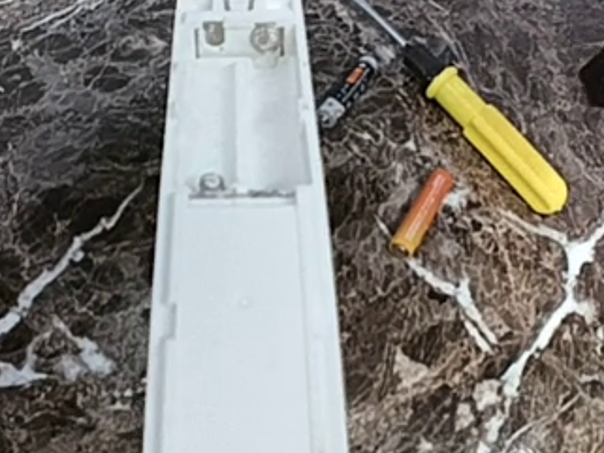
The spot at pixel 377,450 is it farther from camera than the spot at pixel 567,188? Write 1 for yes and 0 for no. 0
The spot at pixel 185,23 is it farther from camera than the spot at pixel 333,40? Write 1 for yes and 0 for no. 0
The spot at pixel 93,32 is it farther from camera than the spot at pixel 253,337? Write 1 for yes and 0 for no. 1
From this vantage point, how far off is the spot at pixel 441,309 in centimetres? ~25.4cm
